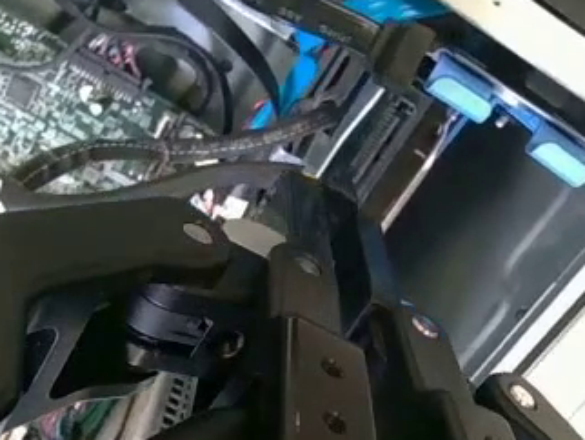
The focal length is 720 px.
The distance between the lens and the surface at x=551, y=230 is 21cm.
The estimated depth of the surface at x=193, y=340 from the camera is 11cm.
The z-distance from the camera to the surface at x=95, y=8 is 30cm.
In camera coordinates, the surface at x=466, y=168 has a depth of 29cm.
